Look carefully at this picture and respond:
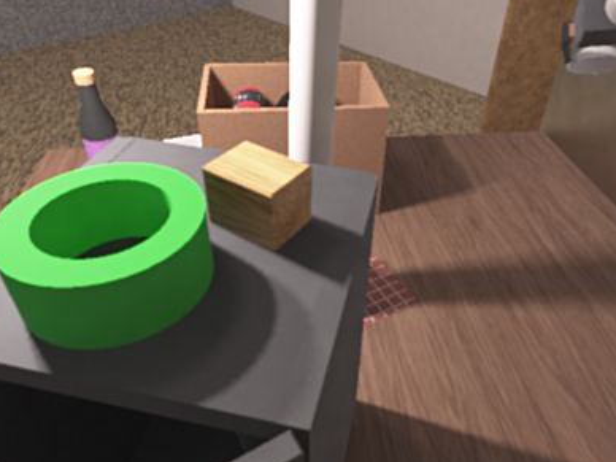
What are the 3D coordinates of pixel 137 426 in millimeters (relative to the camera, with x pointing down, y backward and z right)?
(209, -569, -182)

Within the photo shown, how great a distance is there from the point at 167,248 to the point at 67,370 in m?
0.080

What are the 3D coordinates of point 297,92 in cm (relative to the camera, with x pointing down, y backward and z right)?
(-15.5, -55.1, -1.0)

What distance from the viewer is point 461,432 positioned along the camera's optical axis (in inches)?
23.52

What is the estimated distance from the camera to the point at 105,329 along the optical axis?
276 millimetres

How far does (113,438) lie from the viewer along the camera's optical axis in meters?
0.524

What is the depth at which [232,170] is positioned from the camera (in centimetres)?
33.4

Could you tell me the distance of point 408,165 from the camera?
1058 millimetres

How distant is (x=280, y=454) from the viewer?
23.7 centimetres

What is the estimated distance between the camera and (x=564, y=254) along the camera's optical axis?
0.836 metres

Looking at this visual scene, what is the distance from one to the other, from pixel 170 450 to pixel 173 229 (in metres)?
0.381

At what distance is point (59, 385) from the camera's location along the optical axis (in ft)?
0.914

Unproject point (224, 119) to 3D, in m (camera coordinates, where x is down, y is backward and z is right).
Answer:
(-0.173, -0.772, -0.126)

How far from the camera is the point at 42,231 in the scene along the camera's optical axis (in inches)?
12.07
